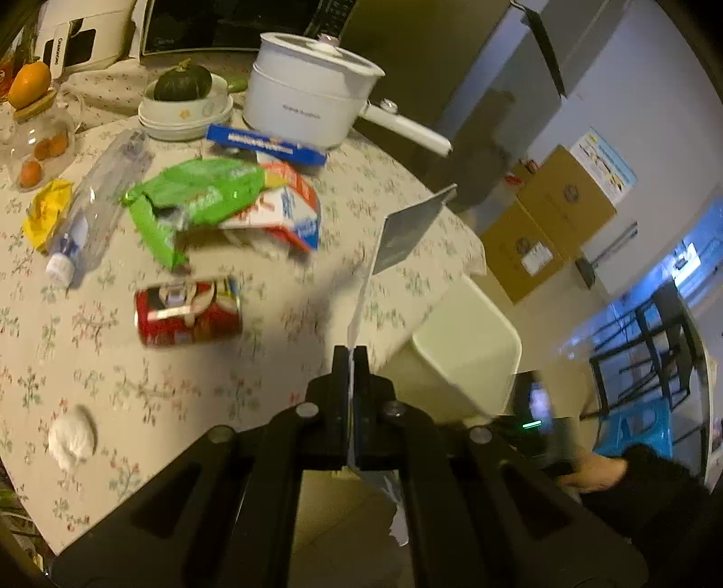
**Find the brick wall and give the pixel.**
not in this picture

**From where this photo was taken, how far away is the red can (m)? No need to be exact. Just the number.**
0.18

**Give the pixel coordinates of the table.**
(x=181, y=389)

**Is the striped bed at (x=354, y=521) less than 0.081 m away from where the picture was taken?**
no striped bed in view

